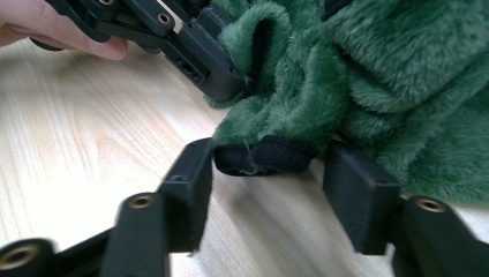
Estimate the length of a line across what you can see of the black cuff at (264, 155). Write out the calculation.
True size ≈ 3.7 cm
Edges: (215, 158), (316, 152)
Size in pixels = √((316 - 215)² + (158 - 152)²) = 101 px
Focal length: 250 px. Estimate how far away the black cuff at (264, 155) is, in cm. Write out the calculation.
Depth = focal length × true size / size in pixels = 250 × 3.7 / 101 = 9.2 cm
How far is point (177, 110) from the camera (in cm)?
15.2
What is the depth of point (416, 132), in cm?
9.8
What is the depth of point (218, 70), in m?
0.118
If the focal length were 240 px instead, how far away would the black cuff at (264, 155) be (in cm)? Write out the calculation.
Depth = focal length × true size / size in pixels = 240 × 3.7 / 101 = 8.8 cm
